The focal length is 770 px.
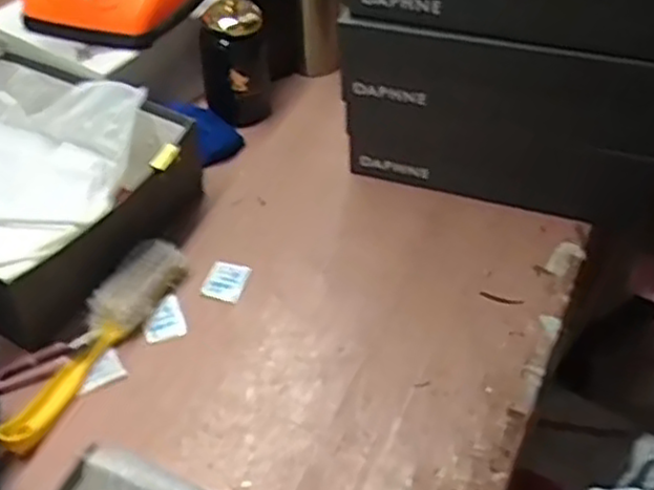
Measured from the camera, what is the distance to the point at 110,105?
78.3 centimetres

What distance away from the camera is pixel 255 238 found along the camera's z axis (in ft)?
2.618

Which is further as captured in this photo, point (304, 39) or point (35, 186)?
point (304, 39)

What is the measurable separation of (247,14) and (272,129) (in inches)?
5.13

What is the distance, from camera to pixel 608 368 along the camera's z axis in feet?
3.315

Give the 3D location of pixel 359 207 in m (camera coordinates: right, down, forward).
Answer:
(0.033, -0.039, 0.788)

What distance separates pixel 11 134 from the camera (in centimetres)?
79.2

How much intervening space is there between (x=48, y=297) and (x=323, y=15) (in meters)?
0.477

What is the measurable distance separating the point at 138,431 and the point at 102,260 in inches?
6.27

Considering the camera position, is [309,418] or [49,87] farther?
[49,87]

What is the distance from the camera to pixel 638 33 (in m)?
0.721

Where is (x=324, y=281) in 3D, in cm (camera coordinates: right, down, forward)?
(-0.3, 3.4, 73.7)

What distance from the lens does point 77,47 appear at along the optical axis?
32.77 inches

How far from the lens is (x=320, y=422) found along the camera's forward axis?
0.647 m

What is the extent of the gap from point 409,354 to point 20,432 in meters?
0.327

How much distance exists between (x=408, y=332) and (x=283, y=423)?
5.37 inches

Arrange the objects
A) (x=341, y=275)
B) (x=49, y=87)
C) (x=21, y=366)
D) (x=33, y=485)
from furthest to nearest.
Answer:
(x=49, y=87) > (x=341, y=275) > (x=21, y=366) > (x=33, y=485)

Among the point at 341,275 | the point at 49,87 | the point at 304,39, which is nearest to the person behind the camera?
the point at 341,275

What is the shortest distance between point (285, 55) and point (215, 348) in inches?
16.80

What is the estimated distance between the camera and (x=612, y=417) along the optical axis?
900 mm

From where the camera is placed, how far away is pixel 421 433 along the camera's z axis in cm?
63.1

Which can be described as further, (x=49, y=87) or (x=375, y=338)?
(x=49, y=87)

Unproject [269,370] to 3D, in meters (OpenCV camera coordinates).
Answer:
(-0.051, 0.108, 0.678)
